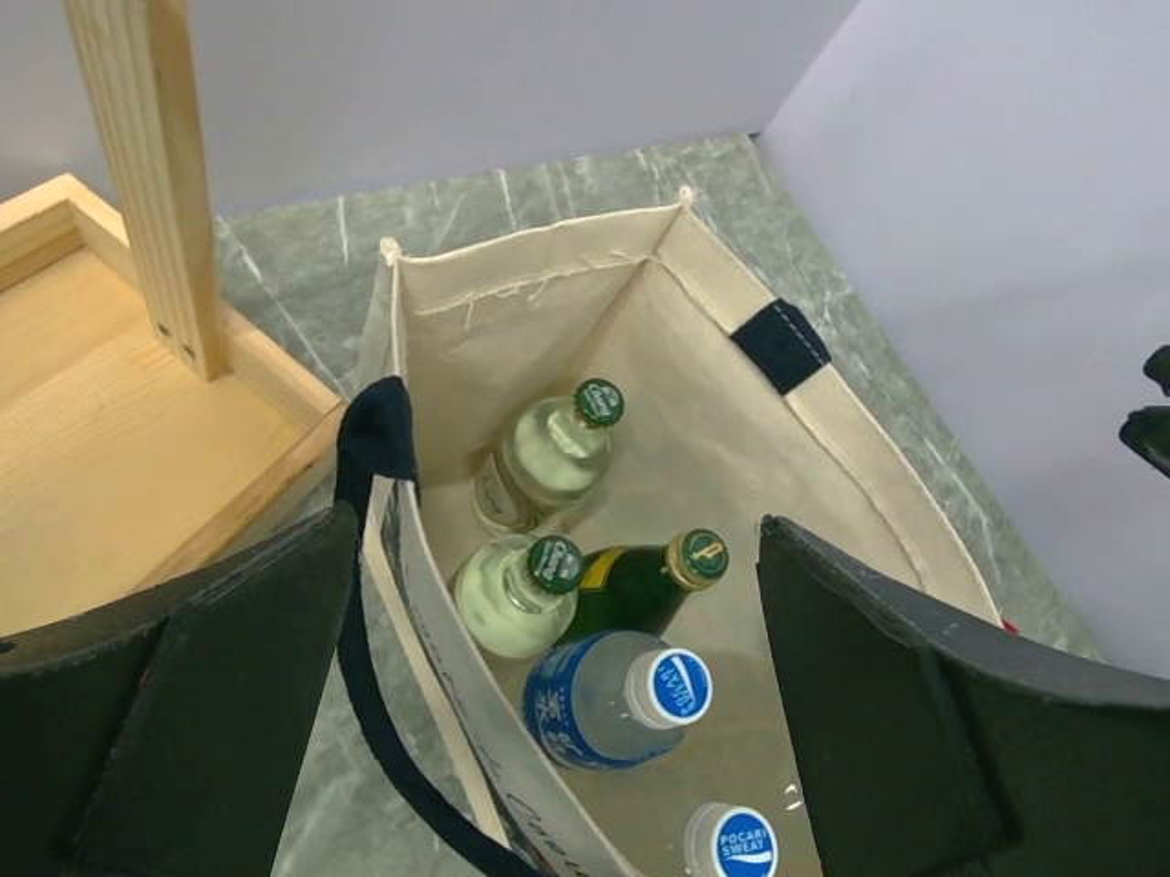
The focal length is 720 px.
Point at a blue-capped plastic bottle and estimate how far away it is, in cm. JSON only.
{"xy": [611, 698], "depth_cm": 29.8}
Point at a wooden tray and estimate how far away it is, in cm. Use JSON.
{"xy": [165, 433], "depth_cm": 44.0}
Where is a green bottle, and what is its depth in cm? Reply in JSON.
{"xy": [635, 589], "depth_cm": 37.4}
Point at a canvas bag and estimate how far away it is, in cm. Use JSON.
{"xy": [744, 428], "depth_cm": 35.5}
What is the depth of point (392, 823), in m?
0.408
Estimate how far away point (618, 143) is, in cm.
70.9
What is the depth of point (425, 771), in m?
0.424
